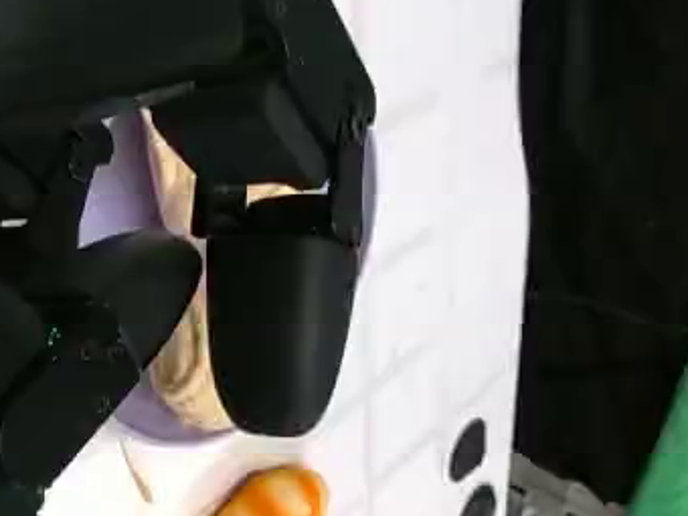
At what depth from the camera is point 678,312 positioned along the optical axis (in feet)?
2.993

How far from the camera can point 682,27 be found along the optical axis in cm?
83.0

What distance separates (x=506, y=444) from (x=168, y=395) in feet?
1.538

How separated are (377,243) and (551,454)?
676 mm

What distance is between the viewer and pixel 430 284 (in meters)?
0.551

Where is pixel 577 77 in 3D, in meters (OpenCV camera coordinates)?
(0.254, -0.198, 0.905)

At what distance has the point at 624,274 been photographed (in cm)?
93.8

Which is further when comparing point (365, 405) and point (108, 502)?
point (365, 405)

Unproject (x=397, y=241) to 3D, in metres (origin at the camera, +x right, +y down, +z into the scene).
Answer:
(0.032, -0.010, 0.504)

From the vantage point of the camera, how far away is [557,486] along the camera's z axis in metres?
1.057

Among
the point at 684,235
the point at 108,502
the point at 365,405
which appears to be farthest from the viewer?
the point at 684,235

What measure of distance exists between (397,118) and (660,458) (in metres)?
0.656

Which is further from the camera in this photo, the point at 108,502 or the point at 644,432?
the point at 644,432

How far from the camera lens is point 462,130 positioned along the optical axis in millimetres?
534

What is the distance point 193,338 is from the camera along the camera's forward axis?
0.324 m

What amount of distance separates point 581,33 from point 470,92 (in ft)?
1.384

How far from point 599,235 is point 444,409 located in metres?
0.414

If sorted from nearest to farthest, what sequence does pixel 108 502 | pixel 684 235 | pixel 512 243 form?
pixel 108 502
pixel 512 243
pixel 684 235

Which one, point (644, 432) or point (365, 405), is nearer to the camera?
point (365, 405)

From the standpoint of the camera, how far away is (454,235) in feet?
1.835

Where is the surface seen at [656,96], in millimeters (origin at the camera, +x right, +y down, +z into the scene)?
(322, -169, 864)

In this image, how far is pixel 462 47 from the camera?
508 mm

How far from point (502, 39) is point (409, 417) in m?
0.268
